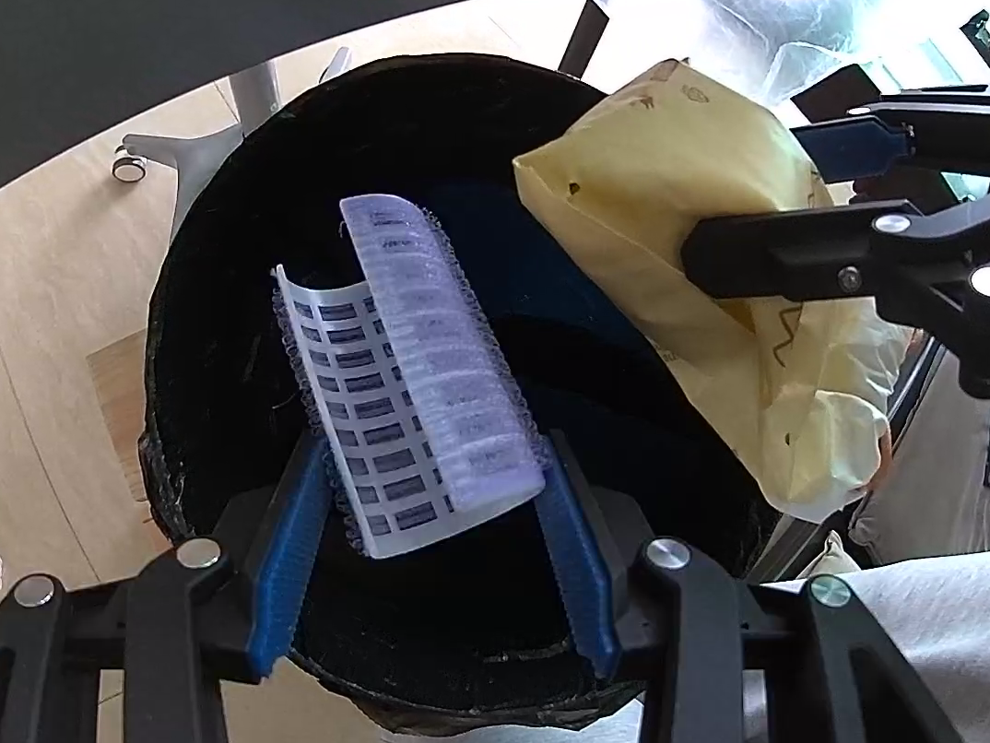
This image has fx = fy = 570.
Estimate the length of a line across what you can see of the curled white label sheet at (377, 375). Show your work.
Physical size ≈ 3.9 cm
Endpoints: (310, 405), (489, 328)
Size in the image = √((489 − 310)² + (405 − 328)²) = 195 px
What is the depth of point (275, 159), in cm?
18.1
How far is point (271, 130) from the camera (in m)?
0.174
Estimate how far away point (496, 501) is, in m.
0.094
